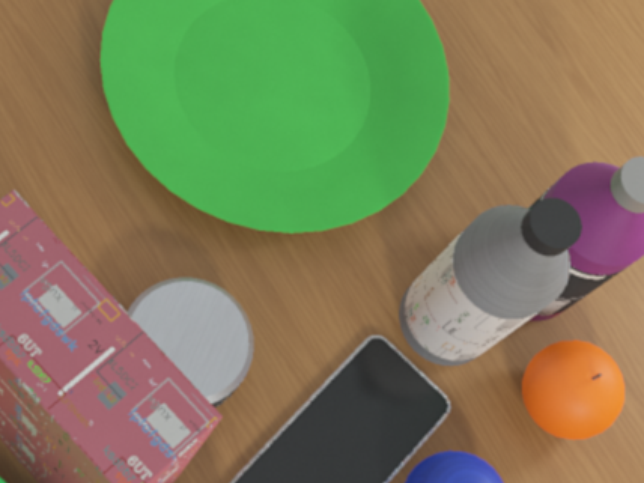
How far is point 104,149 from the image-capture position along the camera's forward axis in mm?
814

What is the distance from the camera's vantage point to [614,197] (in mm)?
711

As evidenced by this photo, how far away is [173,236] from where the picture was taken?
80.3 cm

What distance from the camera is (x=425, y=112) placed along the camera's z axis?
0.862 metres

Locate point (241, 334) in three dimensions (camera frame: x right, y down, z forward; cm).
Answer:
(-5.1, 5.9, 75.3)

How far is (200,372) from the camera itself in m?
0.738

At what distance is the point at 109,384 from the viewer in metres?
0.545

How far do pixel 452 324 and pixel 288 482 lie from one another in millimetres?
144

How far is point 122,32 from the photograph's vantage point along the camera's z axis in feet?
2.714

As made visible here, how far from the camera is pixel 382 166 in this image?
0.843 meters

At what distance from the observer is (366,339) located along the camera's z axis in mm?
803

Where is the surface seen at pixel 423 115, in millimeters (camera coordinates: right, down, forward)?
(72, -90, 862)

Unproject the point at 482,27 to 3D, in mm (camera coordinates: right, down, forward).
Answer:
(122, -163, 922)

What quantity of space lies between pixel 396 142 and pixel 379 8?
109 mm
